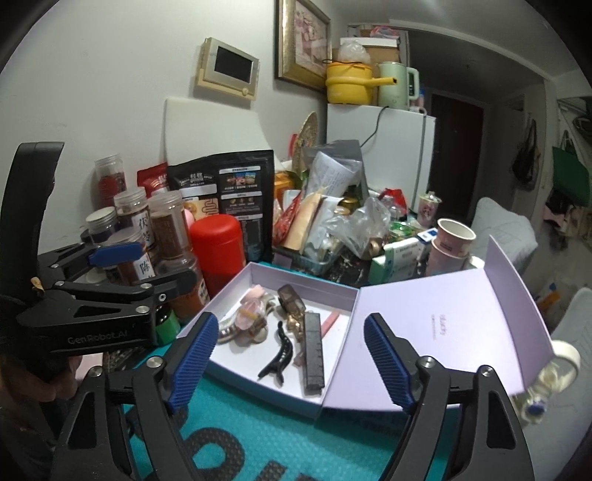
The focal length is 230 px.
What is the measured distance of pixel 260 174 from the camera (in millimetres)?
453

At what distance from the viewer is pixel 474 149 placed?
236.3cm

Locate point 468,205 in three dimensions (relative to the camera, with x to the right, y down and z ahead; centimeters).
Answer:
(284.6, -74.5, 278.4)

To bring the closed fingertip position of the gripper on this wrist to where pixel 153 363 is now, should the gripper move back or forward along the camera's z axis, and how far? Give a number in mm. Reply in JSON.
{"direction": "back", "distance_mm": 59}

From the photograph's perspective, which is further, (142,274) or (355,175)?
(355,175)

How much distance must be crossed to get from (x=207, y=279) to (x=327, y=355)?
253 mm

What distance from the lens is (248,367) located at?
1.016ft

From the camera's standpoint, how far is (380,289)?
1.147 ft

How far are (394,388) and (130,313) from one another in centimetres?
12.6

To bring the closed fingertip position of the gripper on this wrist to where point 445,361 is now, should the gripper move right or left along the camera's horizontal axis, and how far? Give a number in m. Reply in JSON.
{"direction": "right", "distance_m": 0.164}

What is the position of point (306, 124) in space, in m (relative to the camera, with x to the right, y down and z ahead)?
(0.045, -0.390, 0.614)

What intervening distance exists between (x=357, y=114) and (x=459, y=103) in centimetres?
312.9

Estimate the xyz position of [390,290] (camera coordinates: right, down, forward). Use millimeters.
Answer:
(158, 61, 336)

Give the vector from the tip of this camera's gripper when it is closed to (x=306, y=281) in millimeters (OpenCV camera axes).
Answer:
(26, 18, 288)

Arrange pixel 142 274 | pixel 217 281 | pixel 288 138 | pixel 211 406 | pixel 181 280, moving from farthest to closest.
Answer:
1. pixel 288 138
2. pixel 217 281
3. pixel 142 274
4. pixel 211 406
5. pixel 181 280

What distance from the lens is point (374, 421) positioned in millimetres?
228

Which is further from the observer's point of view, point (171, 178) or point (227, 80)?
point (227, 80)

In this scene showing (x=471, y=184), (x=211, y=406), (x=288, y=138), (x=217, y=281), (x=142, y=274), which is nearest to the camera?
(x=211, y=406)

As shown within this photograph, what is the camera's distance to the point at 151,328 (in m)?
0.095

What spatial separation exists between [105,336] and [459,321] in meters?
0.332

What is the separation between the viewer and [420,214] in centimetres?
73.1

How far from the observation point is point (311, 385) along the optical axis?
0.865ft

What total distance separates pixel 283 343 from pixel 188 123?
0.521 metres

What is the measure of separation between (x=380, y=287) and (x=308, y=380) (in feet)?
0.624

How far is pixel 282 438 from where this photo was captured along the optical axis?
0.702ft

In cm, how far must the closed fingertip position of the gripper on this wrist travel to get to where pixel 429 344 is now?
19.3
